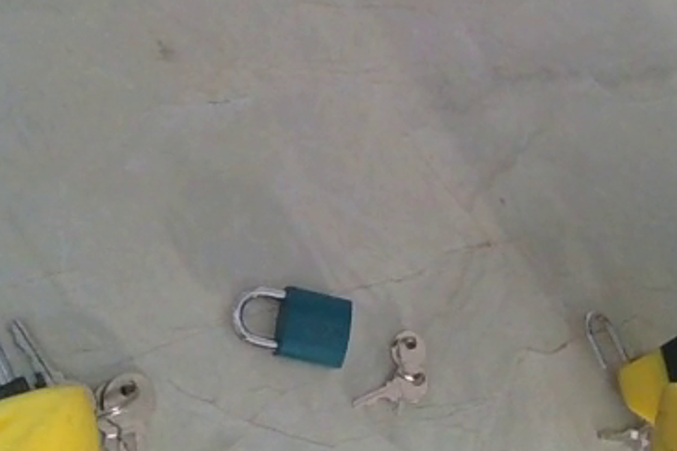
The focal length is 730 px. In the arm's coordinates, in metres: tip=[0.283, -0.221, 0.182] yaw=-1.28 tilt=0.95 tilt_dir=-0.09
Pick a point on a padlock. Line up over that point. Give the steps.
Padlock: at (311, 333)
Where the gripper would land: (132, 447)
Gap right in the picture ≈ 0.054 m
Gap up in the picture ≈ 0.037 m
Picture right, in the arm's axes = (cos(yaw), sin(yaw)) = (cos(-1.28), sin(-1.28)) = (0.287, -0.958)
Picture up, in the arm's axes = (-sin(yaw), cos(yaw)) = (0.958, 0.287)
Move = gap right × picture right + gap up × picture up = 0.054 × (0.287, -0.958) + 0.037 × (0.958, 0.287) = (0.051, -0.041) m
Goal = tip + move = (0.283, -0.221) + (0.051, -0.041) = (0.334, -0.262) m
Distance to move = √(0.051² + (-0.041)²) = 0.065 m
Lined up to begin with (within 0.02 m)? 0.065 ≥ 0.02, so no
